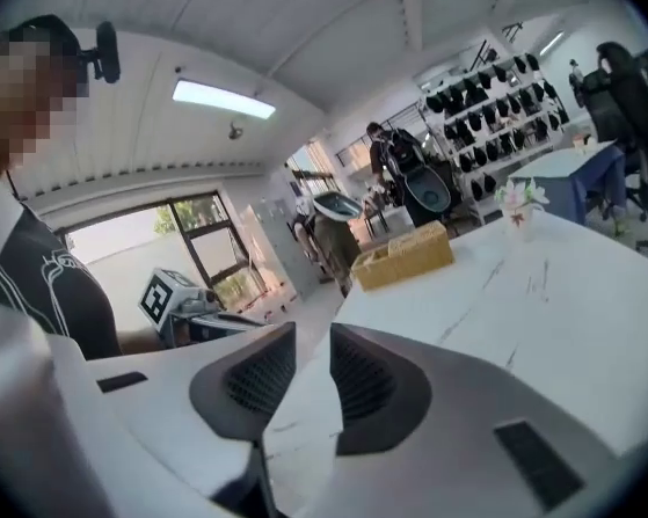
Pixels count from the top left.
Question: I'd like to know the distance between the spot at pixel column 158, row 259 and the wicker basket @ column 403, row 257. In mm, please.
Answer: ~3111 mm

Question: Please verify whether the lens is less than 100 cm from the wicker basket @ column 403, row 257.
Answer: yep

